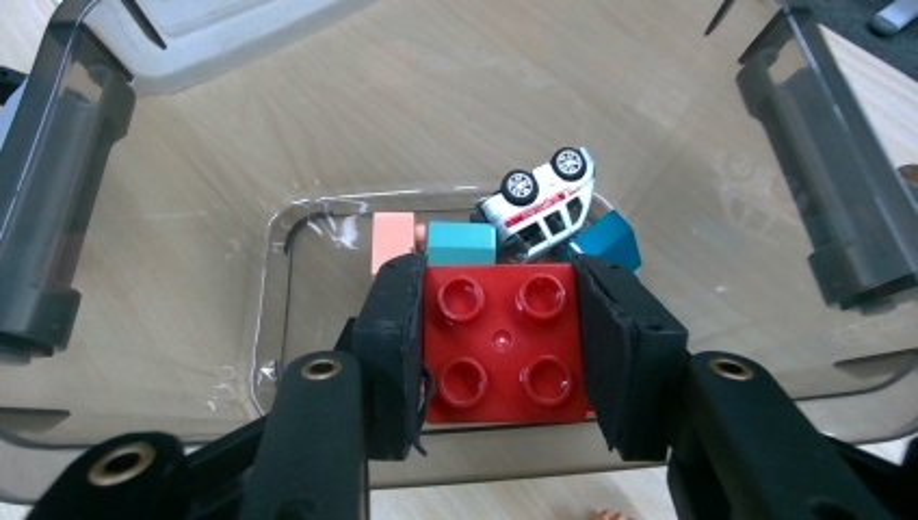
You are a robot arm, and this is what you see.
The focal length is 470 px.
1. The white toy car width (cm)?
3.8 cm
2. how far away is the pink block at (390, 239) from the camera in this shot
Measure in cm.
22.0 cm
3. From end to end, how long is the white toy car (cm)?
5.5 cm
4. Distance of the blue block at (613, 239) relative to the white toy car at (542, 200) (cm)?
3.9 cm
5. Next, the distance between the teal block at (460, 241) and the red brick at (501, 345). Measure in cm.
12.5 cm
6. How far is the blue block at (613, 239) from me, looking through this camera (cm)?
22.2 cm
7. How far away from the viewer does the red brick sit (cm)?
9.4 cm
